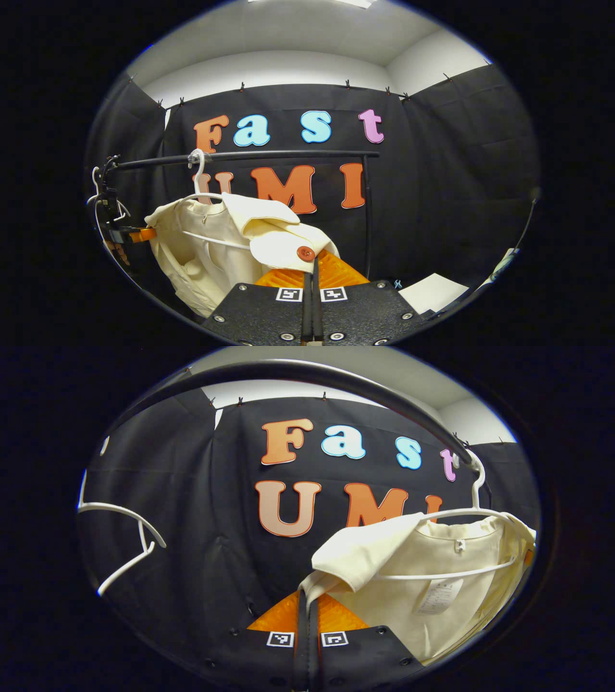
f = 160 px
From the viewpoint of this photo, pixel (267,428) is 778 mm away.
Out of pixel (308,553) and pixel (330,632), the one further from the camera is pixel (308,553).
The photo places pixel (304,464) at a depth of 787 mm.
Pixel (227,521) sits 856 mm from the camera.
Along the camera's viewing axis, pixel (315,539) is 846 mm out.
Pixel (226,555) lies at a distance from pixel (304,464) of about 776 mm.
